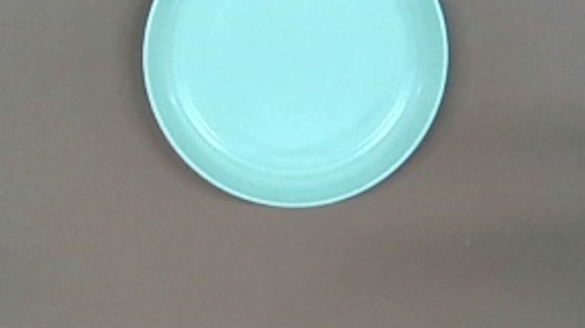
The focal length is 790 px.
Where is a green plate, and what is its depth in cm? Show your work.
Location: (294, 56)
Edge pixels: (143, 56), (447, 56)
Size in pixels = 447 - 143 = 304 px
Actual size ~ 19.9 cm
Depth = focal length * actual size / size in pixels = 790 * 19.9 / 304 = 51.7 cm
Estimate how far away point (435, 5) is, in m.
0.506
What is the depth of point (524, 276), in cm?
57.9
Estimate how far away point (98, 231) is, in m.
0.568
